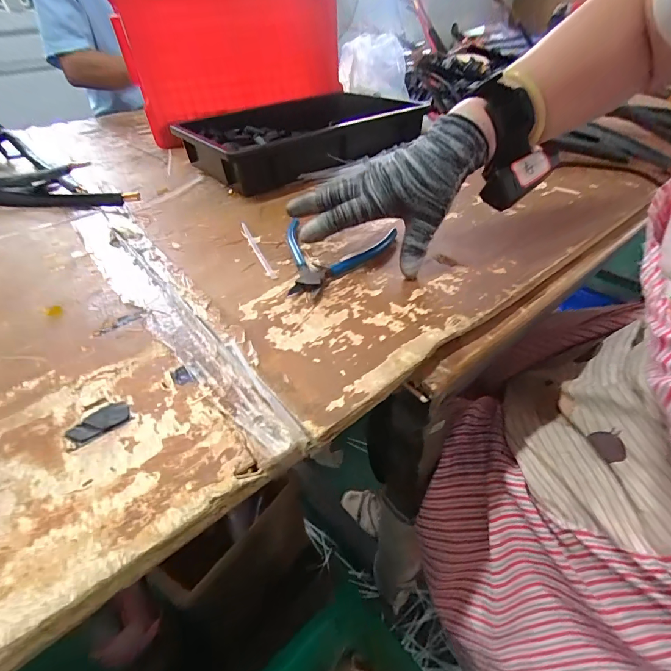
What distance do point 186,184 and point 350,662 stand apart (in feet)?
2.485

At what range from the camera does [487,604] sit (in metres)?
0.365

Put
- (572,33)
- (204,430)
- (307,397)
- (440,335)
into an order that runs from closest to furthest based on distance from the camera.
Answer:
(204,430) < (307,397) < (440,335) < (572,33)

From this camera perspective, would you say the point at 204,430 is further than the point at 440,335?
No

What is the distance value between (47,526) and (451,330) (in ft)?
0.910

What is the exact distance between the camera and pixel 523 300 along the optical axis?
1.123 ft

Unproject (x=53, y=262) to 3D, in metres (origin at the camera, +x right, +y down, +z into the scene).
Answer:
(-0.301, -0.078, 0.406)

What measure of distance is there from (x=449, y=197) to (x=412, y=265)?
0.212ft

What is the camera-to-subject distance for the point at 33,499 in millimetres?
201

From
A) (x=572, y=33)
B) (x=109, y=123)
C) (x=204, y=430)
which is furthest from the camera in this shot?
(x=109, y=123)

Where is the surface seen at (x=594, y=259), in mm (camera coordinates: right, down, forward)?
(271, -79, 397)

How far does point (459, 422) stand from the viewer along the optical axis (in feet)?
1.360

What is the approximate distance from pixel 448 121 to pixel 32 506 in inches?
15.47

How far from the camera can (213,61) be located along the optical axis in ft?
2.463

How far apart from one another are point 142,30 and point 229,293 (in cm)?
57.4

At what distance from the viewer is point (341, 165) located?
1.880 feet

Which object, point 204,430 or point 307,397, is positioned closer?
point 204,430

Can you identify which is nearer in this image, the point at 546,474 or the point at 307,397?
the point at 307,397

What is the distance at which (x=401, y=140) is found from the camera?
2.038 ft

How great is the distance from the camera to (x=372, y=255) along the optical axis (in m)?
0.382

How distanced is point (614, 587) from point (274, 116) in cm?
77.6

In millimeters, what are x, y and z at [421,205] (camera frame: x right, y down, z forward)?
(74, -112, 327)

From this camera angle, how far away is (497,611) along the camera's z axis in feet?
1.178
